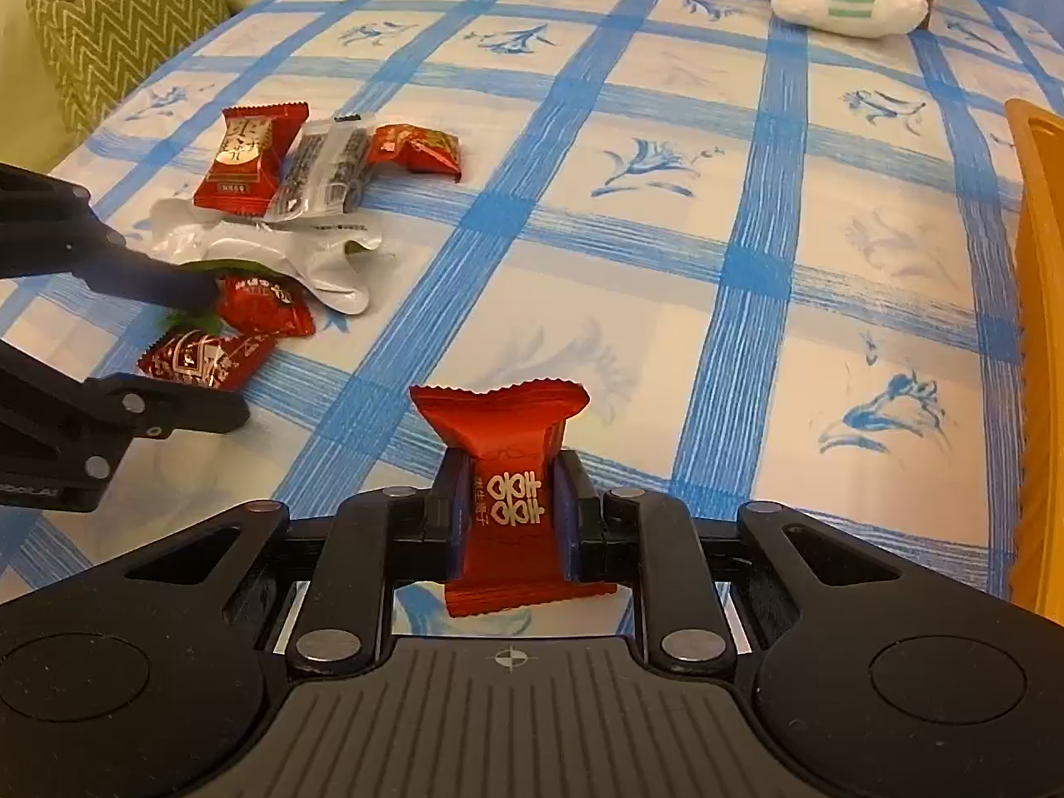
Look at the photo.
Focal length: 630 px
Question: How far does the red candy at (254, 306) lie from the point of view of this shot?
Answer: I'd estimate 0.231 meters.

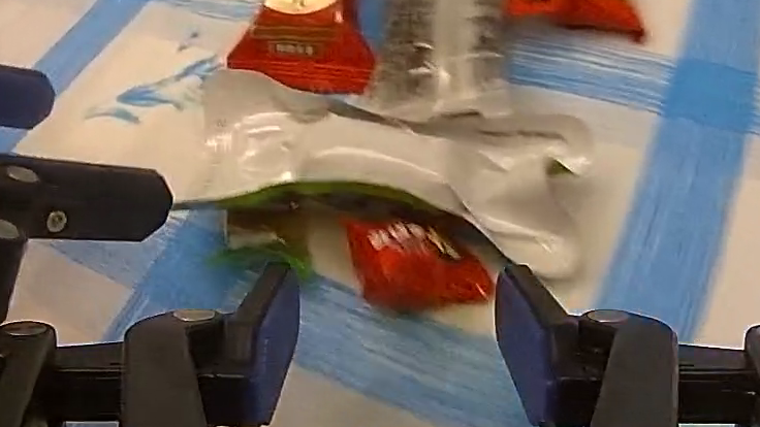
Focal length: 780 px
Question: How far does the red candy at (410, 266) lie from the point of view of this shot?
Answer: I'd estimate 0.189 meters.

